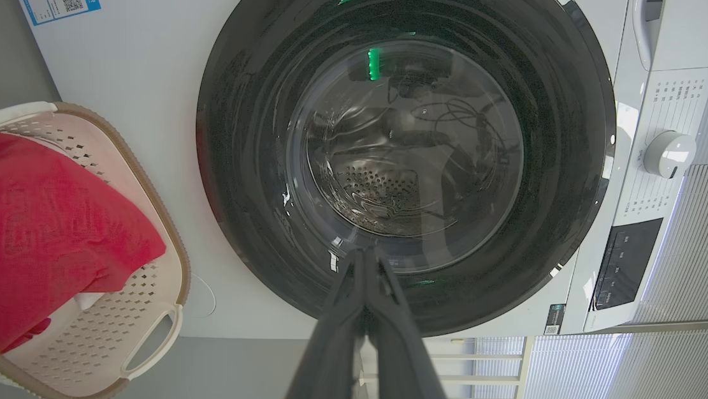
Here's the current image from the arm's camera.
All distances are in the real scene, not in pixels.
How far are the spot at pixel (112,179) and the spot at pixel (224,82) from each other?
7.5 in.
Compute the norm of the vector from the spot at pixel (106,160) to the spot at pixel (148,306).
7.6 in.
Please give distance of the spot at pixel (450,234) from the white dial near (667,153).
9.9 in.
